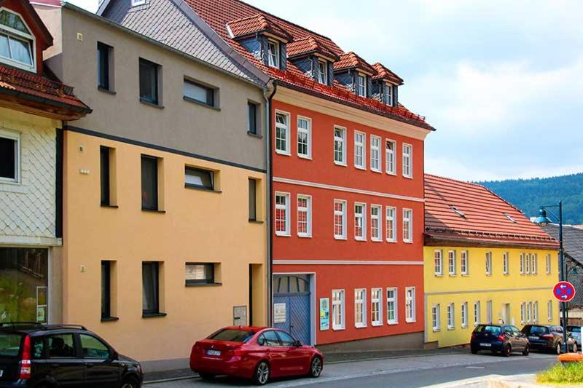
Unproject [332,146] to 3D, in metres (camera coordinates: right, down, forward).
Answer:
(1.63, -1.87, 32.44)

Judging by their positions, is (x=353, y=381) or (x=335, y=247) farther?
(x=335, y=247)

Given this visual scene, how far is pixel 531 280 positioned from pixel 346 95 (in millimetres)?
22771

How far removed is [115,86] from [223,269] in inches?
287

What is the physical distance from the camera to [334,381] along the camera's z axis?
74.3ft

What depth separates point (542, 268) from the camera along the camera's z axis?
172 feet

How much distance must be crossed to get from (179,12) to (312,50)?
18.7ft

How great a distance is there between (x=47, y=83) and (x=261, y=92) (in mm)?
10656

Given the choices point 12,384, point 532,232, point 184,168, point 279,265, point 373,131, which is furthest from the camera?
point 532,232

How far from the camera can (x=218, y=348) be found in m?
20.2

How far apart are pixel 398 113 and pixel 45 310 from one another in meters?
22.3

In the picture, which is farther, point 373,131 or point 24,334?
point 373,131

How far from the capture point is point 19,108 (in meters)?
18.2

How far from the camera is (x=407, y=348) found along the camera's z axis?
37344 millimetres

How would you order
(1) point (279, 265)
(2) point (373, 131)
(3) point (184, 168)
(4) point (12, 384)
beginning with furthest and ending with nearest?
(2) point (373, 131)
(1) point (279, 265)
(3) point (184, 168)
(4) point (12, 384)

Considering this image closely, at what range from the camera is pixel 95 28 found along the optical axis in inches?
818

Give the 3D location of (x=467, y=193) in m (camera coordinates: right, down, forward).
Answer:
(10.74, -0.04, 50.16)

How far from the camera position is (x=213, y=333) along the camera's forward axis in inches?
896

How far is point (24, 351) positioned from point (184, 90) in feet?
40.4

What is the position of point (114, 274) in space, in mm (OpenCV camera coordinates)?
(-4581, 2078, 21297)

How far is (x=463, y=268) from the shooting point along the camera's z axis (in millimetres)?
42438

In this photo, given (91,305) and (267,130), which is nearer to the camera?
(91,305)

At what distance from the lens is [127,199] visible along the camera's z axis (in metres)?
21.9
